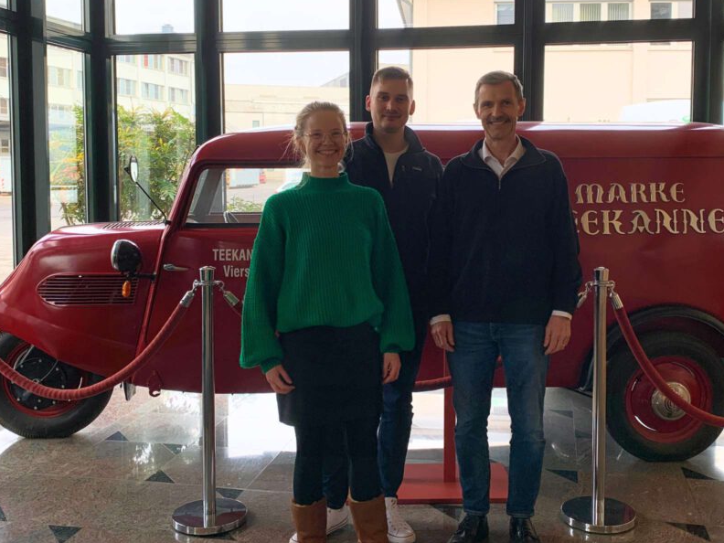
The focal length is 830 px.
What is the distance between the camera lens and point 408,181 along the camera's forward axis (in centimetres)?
294

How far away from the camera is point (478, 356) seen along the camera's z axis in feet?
9.70

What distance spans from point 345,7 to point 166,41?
146cm

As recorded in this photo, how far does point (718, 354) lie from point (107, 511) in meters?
2.98

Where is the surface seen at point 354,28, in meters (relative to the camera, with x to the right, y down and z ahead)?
(-0.06, -1.86, 6.28)

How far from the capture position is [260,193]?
4.43 m

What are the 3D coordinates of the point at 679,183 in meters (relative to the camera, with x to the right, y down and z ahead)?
(1.54, -0.43, 4.00)

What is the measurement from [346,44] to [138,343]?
3197 mm

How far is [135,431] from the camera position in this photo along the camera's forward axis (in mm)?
4675

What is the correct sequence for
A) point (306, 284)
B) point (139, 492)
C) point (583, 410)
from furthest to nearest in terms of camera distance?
point (583, 410), point (139, 492), point (306, 284)

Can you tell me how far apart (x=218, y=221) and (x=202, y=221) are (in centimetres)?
8

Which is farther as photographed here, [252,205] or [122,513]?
[252,205]

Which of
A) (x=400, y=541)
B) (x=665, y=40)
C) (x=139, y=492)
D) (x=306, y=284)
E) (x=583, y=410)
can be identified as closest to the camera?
(x=306, y=284)

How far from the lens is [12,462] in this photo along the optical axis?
4.12 m

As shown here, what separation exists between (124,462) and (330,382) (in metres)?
2.04

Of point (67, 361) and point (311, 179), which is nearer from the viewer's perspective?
point (311, 179)

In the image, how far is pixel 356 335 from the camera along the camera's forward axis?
2.57 m

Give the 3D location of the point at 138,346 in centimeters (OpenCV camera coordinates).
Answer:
(-111, 38, 411)

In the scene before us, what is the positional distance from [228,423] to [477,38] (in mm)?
3361

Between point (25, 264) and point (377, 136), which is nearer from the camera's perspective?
point (377, 136)

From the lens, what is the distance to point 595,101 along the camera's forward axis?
6.10m

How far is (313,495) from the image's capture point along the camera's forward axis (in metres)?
2.66

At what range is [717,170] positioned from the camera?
3997mm
